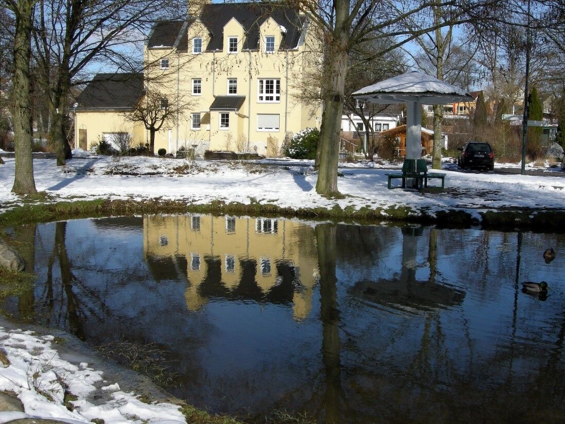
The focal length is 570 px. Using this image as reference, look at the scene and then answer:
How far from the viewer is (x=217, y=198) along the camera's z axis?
1781 centimetres

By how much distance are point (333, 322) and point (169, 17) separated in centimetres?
1900

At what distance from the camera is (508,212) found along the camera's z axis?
15.1 m

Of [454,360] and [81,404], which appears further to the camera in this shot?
[454,360]

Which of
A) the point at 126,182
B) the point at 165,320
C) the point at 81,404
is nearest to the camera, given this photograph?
the point at 81,404

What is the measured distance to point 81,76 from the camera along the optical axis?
2475 cm

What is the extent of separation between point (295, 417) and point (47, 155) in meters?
33.9

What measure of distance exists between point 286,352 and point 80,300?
3.48 m

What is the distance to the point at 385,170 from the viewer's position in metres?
27.7

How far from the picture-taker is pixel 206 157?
120ft

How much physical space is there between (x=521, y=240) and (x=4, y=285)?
34.9 ft

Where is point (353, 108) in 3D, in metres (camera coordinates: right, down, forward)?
(4.81, -7.00, 38.78)

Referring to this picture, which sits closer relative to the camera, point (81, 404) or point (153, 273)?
point (81, 404)

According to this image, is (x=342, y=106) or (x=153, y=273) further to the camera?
(x=342, y=106)

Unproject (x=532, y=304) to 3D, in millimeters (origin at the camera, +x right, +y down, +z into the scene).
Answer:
(3601, 1328, 8226)

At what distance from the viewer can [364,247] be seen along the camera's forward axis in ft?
39.5

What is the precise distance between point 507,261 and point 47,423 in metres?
9.09

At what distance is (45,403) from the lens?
432 cm

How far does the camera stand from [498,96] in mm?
57155

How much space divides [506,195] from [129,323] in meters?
14.0

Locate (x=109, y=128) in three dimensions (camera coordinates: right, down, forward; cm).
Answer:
(-1467, -709, 4856)

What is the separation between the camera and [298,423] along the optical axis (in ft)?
15.8

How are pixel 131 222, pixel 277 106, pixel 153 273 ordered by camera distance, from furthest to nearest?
pixel 277 106
pixel 131 222
pixel 153 273
